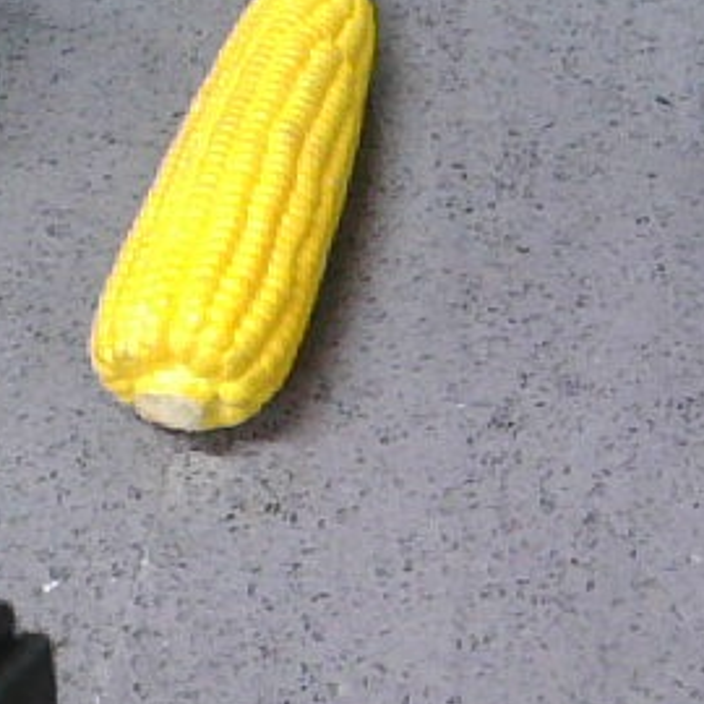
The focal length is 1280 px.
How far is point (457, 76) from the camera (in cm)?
42.1
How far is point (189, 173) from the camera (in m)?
0.334
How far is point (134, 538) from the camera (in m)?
0.320
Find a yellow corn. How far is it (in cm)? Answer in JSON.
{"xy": [207, 298], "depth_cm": 30.9}
